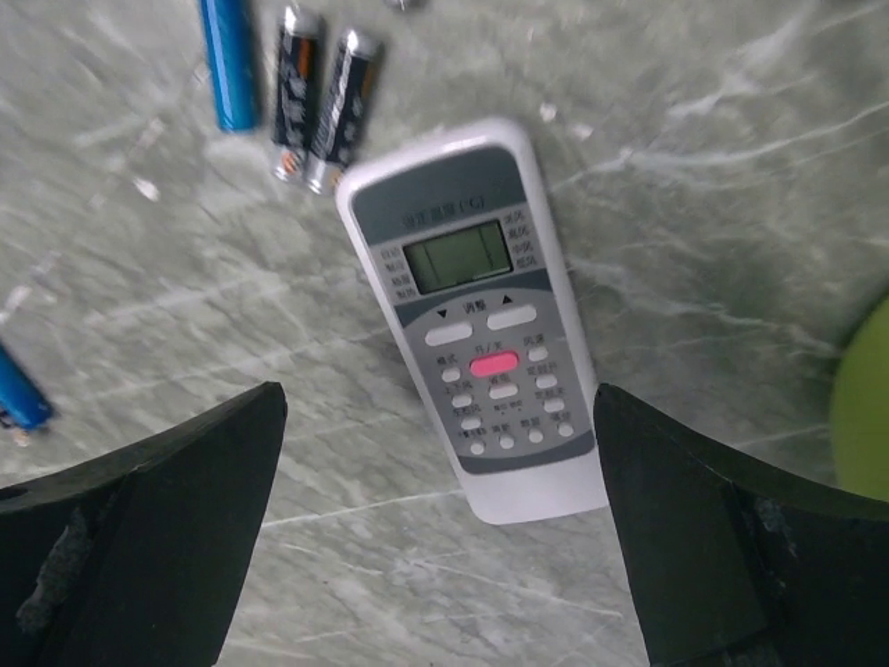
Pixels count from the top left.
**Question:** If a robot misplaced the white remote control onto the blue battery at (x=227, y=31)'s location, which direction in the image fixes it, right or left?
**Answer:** right

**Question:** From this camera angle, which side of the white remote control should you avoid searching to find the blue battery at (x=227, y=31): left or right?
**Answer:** right

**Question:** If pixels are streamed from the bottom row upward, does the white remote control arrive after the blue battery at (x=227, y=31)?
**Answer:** no

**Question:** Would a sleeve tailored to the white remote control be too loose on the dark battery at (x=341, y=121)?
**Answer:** yes

